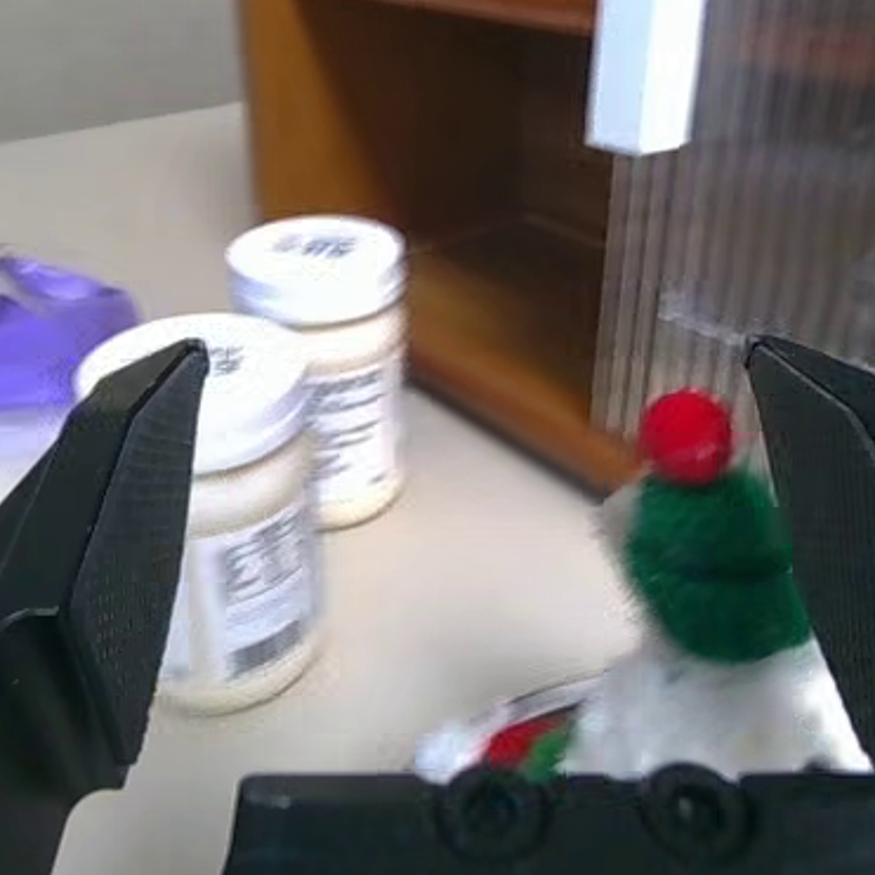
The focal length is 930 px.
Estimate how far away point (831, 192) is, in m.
0.226
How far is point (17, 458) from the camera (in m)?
0.281
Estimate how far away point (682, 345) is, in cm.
27.0
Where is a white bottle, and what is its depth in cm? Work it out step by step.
Location: (244, 630)
Opposite edges: (176, 318), (278, 691)
Span in pixels = sqrt((278 - 176)^2 + (691 - 318)^2) = 387 px
True span ≈ 10.2 cm
Distance = focal length * true span / span in pixels = 930 * 10.2 / 387 = 24.5 cm
